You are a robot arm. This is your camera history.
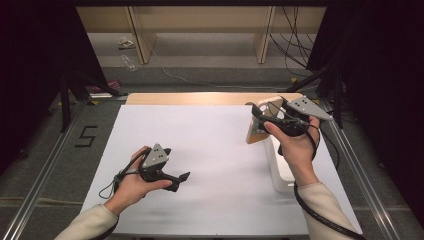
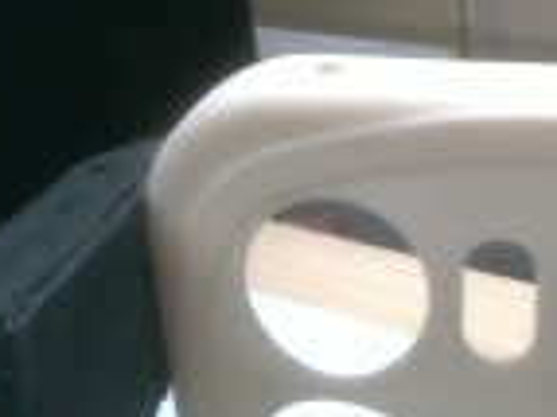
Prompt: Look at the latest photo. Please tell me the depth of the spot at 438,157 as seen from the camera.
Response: Roughly 76 millimeters from the viewpoint.

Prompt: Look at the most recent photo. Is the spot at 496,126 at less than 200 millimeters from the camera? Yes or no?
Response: yes

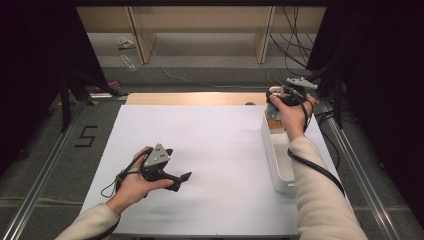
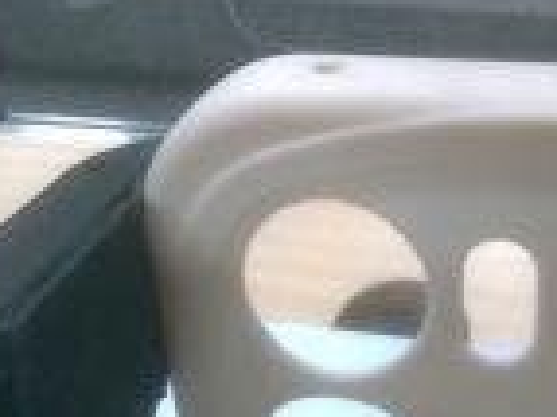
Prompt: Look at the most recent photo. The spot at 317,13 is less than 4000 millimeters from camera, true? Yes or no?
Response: yes

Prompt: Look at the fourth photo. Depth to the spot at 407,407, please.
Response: The spot at 407,407 sits about 88 millimeters away.

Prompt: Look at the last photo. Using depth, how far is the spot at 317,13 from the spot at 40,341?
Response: About 1591 millimeters apart.

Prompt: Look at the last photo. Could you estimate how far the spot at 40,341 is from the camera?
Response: It's about 75 millimeters away.

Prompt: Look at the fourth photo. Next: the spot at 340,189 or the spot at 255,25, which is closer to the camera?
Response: The spot at 340,189 is closest.

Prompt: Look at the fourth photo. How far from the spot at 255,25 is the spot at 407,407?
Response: About 1577 millimeters, straight-line.

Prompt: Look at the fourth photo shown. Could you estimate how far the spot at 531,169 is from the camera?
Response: Depth: 72 millimeters.

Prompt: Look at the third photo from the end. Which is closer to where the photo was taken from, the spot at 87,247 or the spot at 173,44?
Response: I'd say the spot at 87,247.

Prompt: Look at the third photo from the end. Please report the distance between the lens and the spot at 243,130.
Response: The depth is 82 millimeters.

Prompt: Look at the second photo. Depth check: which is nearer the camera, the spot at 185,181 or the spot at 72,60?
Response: The spot at 185,181 is closer to the camera.

